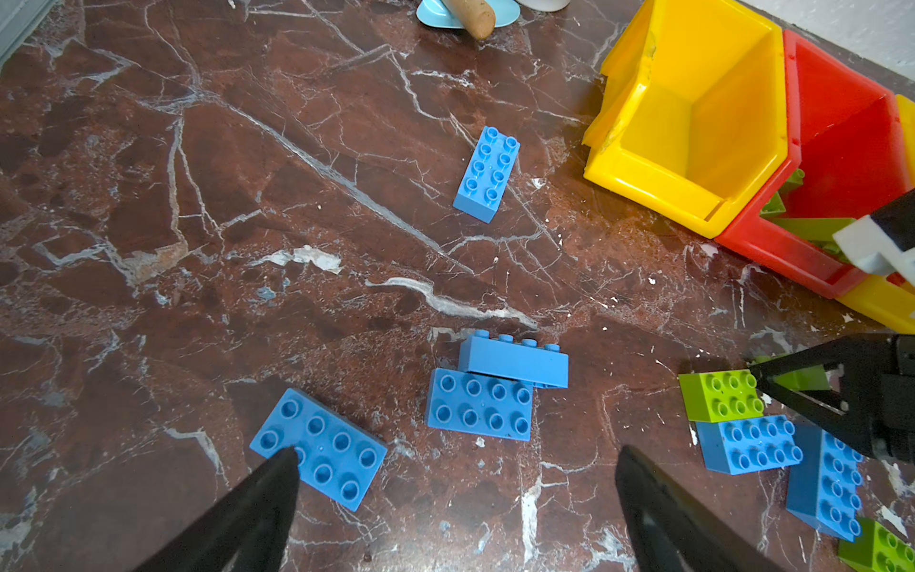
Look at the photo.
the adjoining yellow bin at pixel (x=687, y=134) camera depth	32.5cm.
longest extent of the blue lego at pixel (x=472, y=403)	6.6cm.
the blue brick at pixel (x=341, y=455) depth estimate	17.2cm.
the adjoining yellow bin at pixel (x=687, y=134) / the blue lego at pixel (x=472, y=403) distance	33.5cm.
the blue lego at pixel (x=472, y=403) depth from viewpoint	19.4cm.
